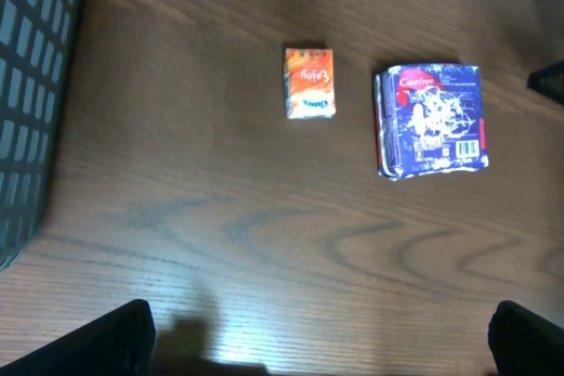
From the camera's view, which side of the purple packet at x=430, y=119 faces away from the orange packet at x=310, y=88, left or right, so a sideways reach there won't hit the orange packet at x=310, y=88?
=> right
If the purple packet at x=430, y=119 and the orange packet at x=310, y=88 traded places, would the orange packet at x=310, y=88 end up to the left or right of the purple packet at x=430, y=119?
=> right
